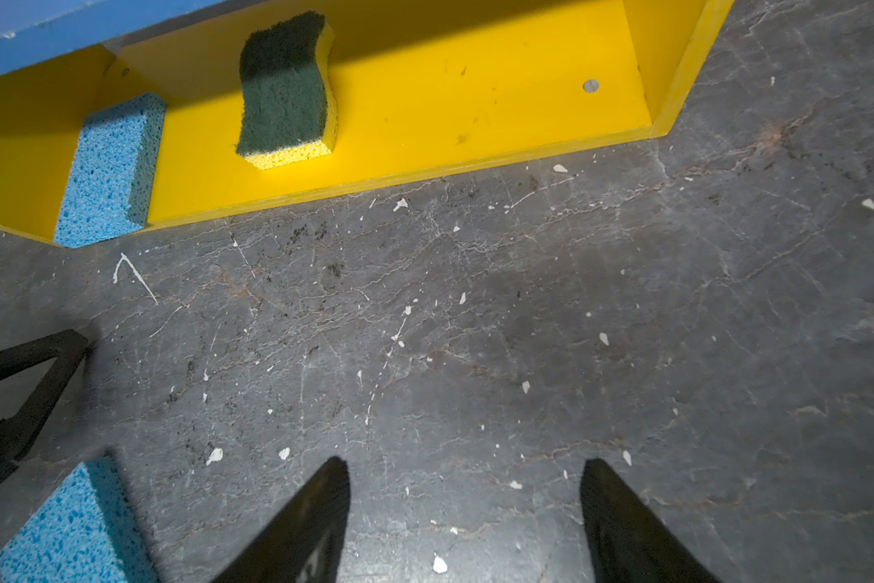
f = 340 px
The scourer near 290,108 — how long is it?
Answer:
110 mm
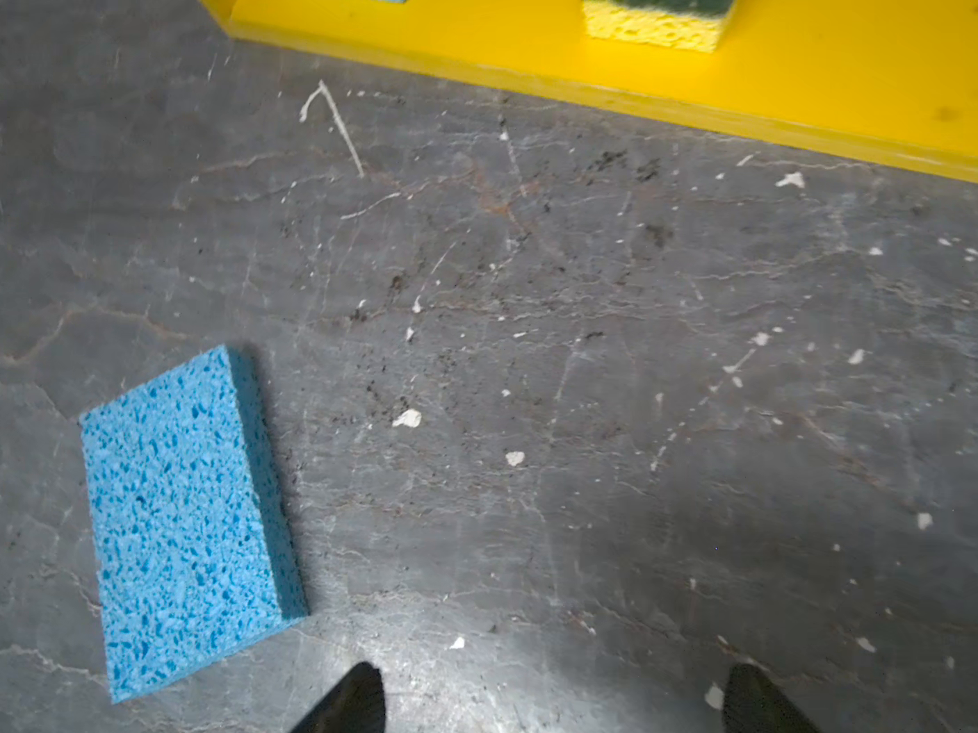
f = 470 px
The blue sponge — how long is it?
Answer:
122 mm
